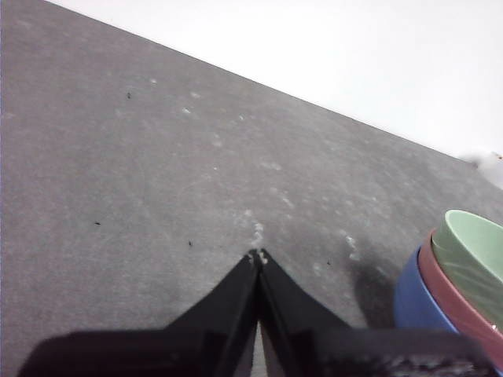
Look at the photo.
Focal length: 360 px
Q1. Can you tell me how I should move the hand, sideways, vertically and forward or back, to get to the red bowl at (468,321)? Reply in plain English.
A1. Go 0.138 m right, 0.091 m down and 0.074 m forward.

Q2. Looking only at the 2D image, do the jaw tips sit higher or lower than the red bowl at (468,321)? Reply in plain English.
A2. In the 2D image, the jaw tips appear higher than the red bowl at (468,321).

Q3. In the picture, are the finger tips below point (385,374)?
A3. No.

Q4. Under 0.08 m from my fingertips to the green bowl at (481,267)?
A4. No.

